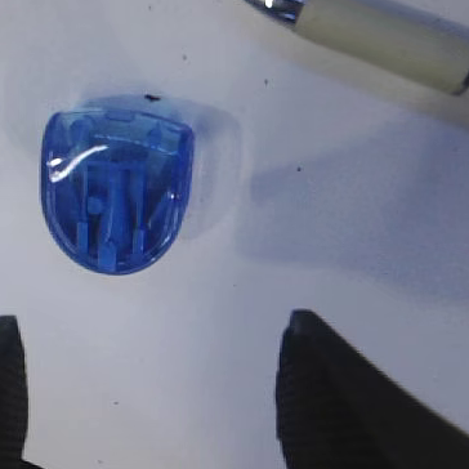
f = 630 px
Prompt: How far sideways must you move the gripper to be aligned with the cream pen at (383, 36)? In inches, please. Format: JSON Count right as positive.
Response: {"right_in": 2.1}

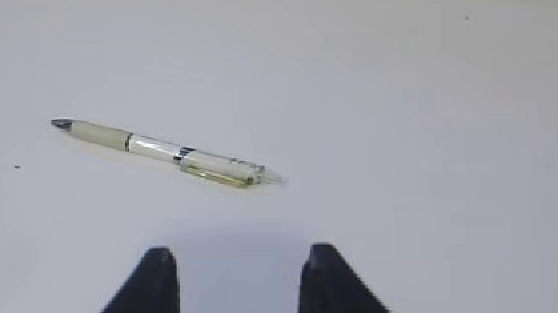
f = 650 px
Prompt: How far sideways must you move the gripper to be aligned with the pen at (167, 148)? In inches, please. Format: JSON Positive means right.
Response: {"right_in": -1.4}

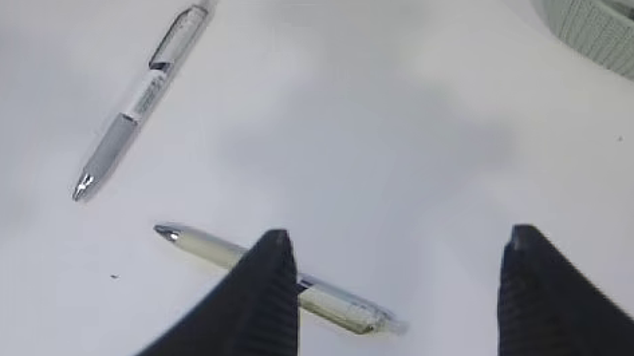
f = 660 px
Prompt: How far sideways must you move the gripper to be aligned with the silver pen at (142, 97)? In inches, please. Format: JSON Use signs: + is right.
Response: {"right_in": -5.8}

